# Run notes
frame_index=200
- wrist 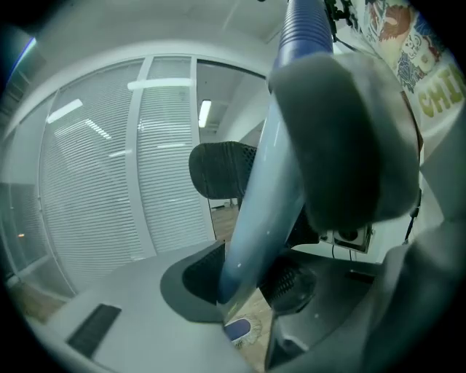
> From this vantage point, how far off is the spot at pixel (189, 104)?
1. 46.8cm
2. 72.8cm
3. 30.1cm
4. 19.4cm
2.
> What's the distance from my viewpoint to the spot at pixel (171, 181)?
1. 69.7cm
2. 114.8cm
1.
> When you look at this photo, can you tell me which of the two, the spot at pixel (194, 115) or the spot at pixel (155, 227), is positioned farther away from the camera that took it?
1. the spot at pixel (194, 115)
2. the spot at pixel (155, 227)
1.
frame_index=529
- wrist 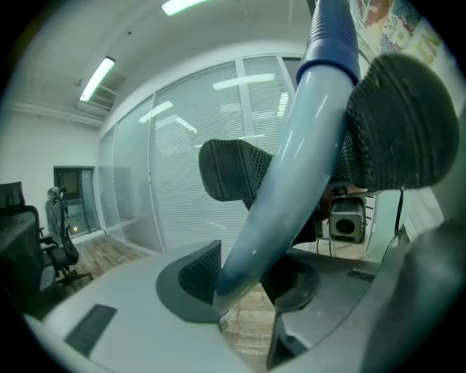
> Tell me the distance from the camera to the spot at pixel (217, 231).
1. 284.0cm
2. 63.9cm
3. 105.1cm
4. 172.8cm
3.
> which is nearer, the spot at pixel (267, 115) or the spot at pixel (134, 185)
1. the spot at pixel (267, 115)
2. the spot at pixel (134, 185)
1.
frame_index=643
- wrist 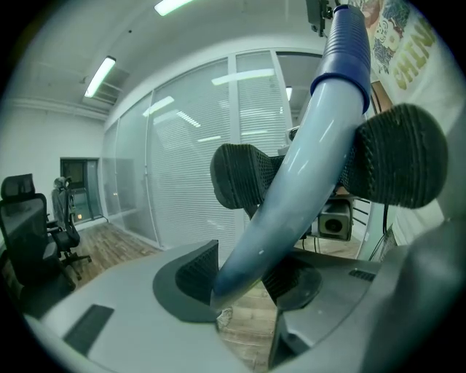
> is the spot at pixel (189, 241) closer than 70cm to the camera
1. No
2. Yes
1.
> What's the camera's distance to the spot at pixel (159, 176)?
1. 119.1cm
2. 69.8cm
1.
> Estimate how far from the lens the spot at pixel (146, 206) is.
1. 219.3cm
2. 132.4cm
2.
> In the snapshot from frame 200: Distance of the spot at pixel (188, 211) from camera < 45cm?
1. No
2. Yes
1.
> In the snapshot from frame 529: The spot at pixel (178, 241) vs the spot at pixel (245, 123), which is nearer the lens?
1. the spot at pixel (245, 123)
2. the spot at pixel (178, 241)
1.
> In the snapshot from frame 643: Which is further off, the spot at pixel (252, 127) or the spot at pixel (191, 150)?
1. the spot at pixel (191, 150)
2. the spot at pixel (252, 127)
1.
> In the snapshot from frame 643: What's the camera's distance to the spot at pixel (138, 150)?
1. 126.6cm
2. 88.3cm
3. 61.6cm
1.
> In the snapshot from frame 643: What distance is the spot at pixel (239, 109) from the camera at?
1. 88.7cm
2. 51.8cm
1.
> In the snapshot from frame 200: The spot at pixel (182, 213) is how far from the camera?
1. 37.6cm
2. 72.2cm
2.
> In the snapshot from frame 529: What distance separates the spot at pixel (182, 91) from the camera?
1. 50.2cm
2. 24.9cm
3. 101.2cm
3.
